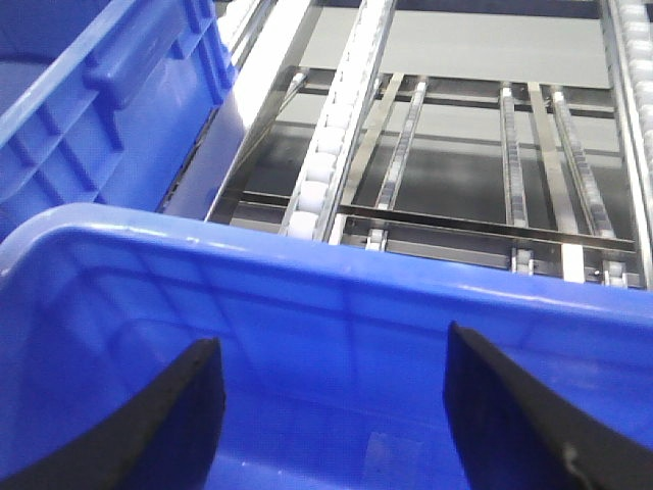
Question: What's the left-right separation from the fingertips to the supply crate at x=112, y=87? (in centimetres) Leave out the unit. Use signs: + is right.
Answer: -14.0

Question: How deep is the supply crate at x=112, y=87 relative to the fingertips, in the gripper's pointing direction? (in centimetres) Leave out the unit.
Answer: 23.8

